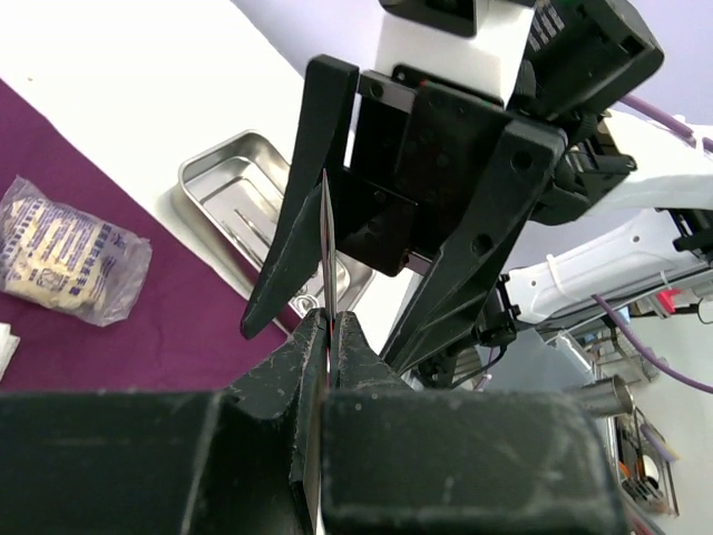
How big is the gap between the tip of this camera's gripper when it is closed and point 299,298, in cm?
36.1

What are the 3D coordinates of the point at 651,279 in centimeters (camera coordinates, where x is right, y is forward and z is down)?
(34.6, 49.4, 0.9)

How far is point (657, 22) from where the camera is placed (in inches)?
23.07

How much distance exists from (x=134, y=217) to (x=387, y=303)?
34.7 cm

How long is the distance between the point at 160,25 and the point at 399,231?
0.535 meters

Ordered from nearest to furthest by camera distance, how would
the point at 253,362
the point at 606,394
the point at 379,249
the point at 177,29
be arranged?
the point at 379,249, the point at 253,362, the point at 177,29, the point at 606,394

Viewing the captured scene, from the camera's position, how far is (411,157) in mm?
191

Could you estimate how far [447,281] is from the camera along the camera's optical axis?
0.558ft

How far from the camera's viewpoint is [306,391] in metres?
0.087

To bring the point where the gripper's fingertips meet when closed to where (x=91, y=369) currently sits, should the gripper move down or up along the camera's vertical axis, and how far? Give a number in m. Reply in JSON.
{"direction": "down", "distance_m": 0.061}

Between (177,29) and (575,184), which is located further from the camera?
(177,29)

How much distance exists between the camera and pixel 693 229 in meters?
0.418

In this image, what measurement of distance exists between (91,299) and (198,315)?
9.9 centimetres

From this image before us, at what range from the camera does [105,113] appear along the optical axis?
45.4cm

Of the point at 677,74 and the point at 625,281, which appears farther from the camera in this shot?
the point at 677,74

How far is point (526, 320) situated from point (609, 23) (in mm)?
416

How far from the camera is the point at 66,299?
34.3cm

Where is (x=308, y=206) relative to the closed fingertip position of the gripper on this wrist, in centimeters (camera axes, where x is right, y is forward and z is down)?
(-1.2, 3.9, -4.5)

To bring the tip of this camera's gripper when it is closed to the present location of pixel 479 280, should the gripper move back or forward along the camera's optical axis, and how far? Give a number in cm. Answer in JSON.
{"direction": "forward", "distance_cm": 4.6}

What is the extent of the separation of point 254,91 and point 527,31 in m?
0.541

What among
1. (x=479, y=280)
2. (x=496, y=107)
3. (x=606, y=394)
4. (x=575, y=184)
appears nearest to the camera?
(x=496, y=107)

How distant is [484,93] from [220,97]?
0.491m

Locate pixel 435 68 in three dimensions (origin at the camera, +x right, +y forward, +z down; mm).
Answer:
(36, 179, -84)

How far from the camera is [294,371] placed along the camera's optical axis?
9.1 centimetres

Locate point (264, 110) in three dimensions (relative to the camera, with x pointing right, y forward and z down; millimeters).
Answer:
(-121, 631, -233)

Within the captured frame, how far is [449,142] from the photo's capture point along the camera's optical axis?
179 mm

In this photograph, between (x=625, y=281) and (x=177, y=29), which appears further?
(x=177, y=29)
